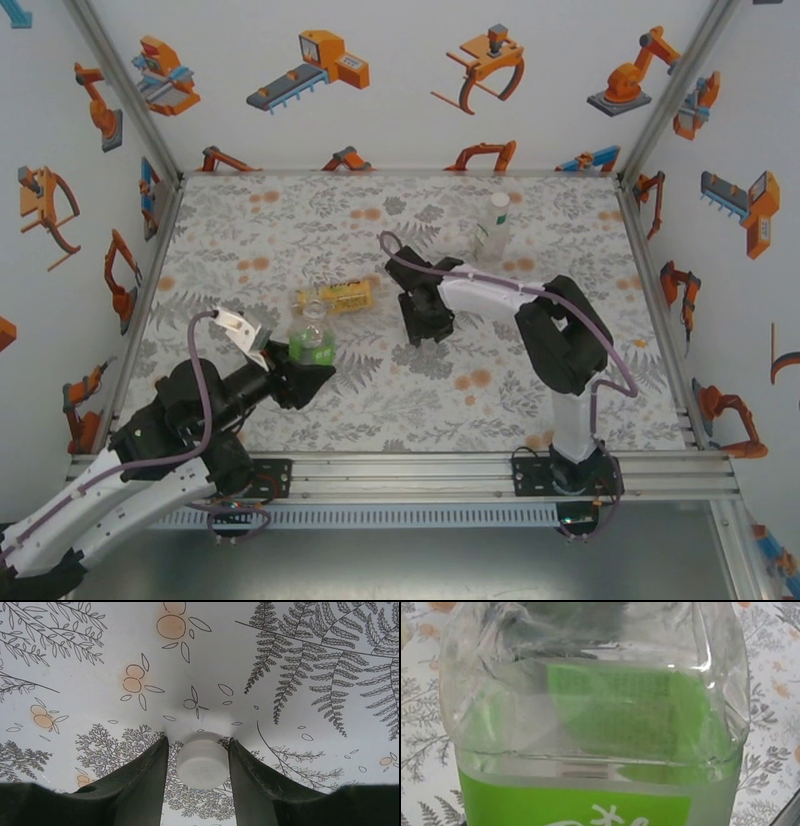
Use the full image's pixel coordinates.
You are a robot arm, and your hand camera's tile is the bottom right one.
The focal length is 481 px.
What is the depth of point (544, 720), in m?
0.08
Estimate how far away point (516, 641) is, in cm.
7.8
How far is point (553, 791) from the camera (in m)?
0.08
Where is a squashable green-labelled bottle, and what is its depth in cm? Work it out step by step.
Position in the image: (596, 701)
Edge pixels: (455, 750), (741, 750)
Size in pixels = 741 - 455 = 286 px
Real size: about 4.9 cm
Distance = focal length * real size / size in pixels = 481 * 4.9 / 286 = 8.2 cm
